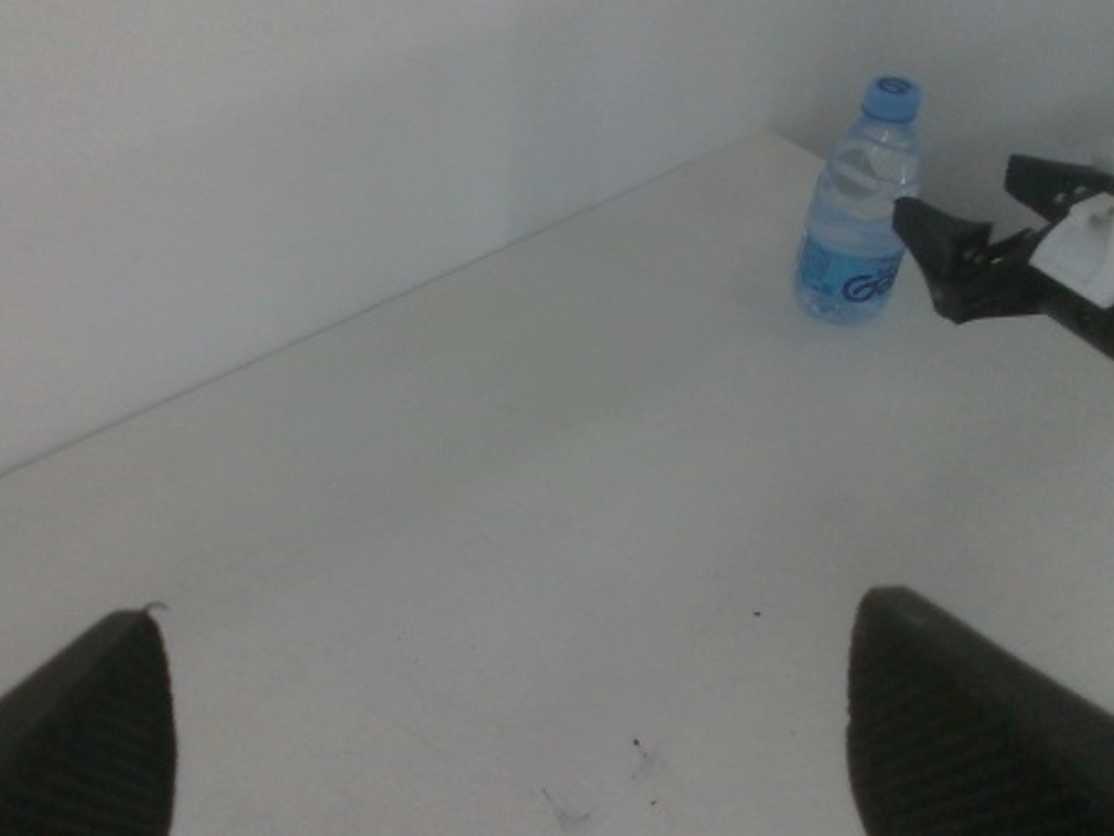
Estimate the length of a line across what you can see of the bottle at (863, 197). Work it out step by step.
Actual size ≈ 16.1 cm
Edge pixels: (835, 320), (891, 78)
Size in pixels = √((891 - 835)² + (320 - 78)²) = 248 px
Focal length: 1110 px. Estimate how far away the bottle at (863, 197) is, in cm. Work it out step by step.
Depth = focal length · actual size / size in pixels = 1110 · 16.1 / 248 = 72.1 cm
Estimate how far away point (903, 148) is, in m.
0.673
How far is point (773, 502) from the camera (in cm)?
63.9
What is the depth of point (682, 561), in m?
0.611
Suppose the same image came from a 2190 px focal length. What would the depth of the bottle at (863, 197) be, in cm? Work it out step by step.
Depth = focal length · actual size / size in pixels = 2190 · 16.1 / 248 = 142.2 cm
